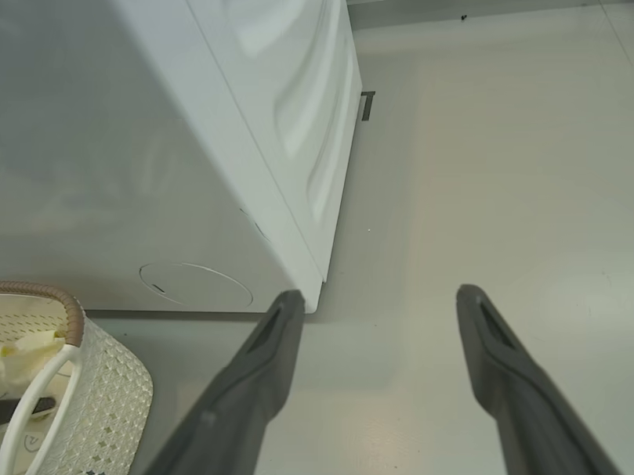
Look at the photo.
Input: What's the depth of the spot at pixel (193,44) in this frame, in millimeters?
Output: The spot at pixel (193,44) sits 225 mm from the camera.
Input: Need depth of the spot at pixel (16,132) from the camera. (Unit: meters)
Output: Relative to the camera, the spot at pixel (16,132) sits at a depth of 0.256 m.
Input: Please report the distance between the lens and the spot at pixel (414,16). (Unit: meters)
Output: From where the picture was taken, the spot at pixel (414,16) is about 0.792 m away.
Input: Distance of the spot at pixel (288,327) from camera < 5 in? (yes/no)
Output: yes
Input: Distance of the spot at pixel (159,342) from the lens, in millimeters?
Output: The spot at pixel (159,342) sits 479 mm from the camera.
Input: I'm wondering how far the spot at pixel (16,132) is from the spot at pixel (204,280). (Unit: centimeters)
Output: The distance from the spot at pixel (204,280) to the spot at pixel (16,132) is 18.0 cm.
